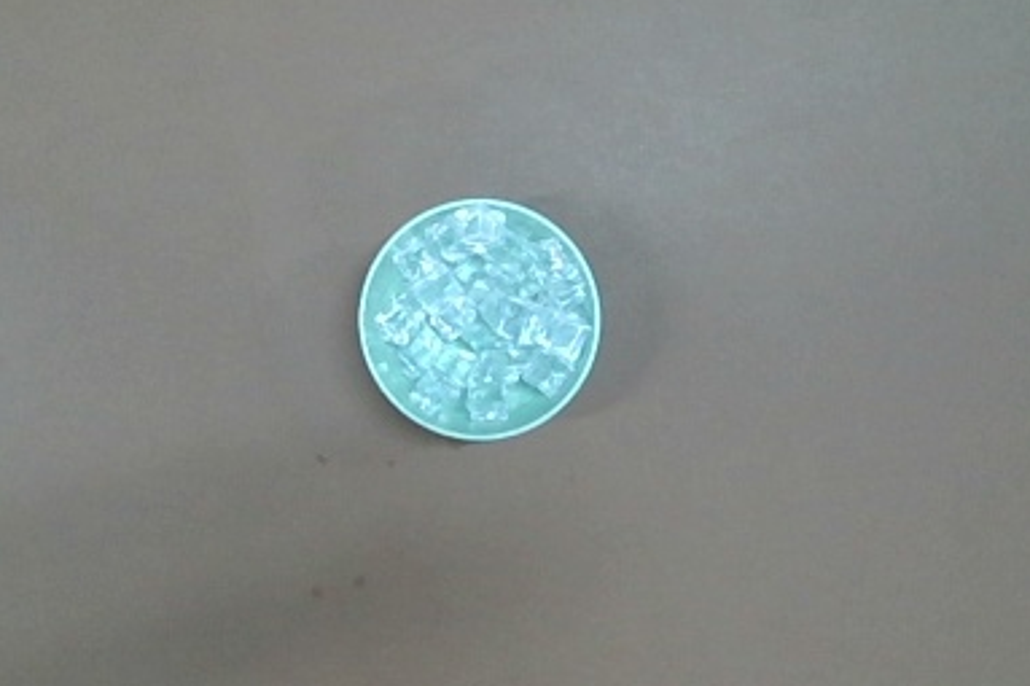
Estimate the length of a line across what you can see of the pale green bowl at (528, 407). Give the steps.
Physical size ≈ 13.4 cm
Opposite edges: (359, 320), (598, 320)
Apparent size = 598 − 359 = 239 px
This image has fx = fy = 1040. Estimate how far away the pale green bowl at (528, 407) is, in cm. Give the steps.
Depth = focal length × physical size ÷ apparent size = 1040 × 13.4 ÷ 239 = 58.3 cm
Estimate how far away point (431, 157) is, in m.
0.62
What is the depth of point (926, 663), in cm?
64.5
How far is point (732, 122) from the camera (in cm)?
61.6
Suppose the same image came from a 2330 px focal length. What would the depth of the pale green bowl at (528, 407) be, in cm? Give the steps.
Depth = focal length × physical size ÷ apparent size = 2330 × 13.4 ÷ 239 = 130.6 cm
